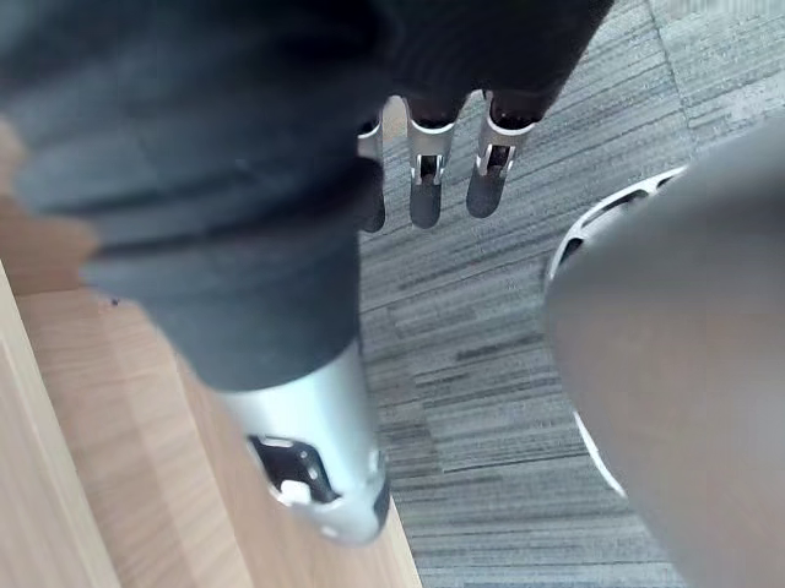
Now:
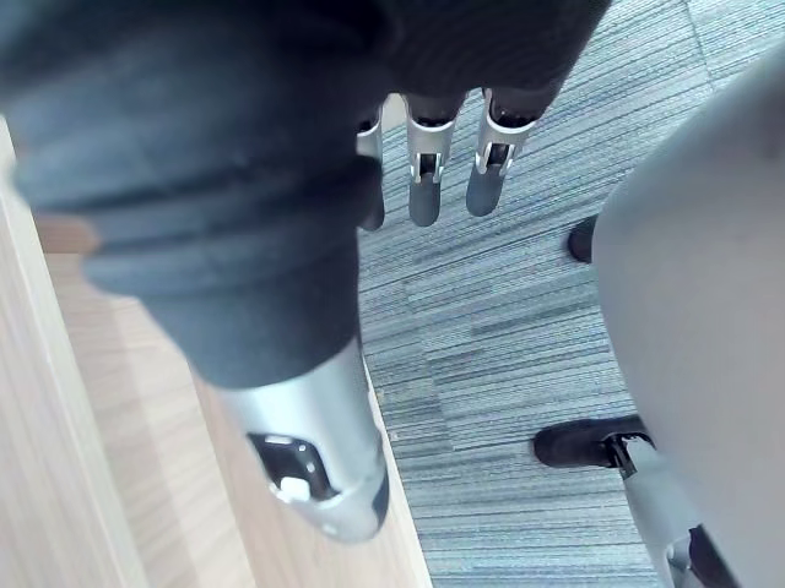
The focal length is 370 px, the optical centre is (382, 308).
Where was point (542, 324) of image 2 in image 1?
[525, 349]
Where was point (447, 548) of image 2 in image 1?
[439, 565]
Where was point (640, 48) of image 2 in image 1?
[613, 76]
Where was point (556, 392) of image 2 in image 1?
[540, 416]
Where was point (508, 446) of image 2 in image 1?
[495, 468]
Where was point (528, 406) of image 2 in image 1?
[513, 429]
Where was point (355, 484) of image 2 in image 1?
on the gripper
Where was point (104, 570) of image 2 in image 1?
out of view
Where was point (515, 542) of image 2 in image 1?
[505, 560]
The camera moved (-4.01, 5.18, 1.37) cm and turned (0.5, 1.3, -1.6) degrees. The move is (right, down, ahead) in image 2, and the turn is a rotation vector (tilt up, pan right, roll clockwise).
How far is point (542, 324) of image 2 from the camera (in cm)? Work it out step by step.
Same point in image 1: (525, 349)
Lens distortion: small
Without the rotation = (525, 349) rotated by (-0.5, -1.3, 1.6) degrees = (514, 356)
Parallax in y = 356 - 324 = 32 px
Pixels from centre = 356 - 308 = 48 px
Depth = (focal length * move down - pixels from centre * move ahead) / parallax = (370 * 5.18 - 48 * 1.37) / 32 = (1916.6 - 65.76) / 32 = 1850.84 / 32 = 57.8 cm
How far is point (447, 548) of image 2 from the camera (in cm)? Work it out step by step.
Same point in image 1: (439, 565)
Lens distortion: small
Without the rotation = (439, 565) rotated by (-0.5, -1.3, 1.6) degrees = (424, 570)
Parallax in x = 424 - 447 = -23 px
Pixels from centre = 424 - 382 = 42 px
Depth = (focal length * move right - pixels from centre * move ahead) / parallax = (370 * (-4.01) - 42 * 1.37) / (-23) = (-1483.7 - 57.54) / (-23) = -1541.24 / (-23) = 67.0 cm
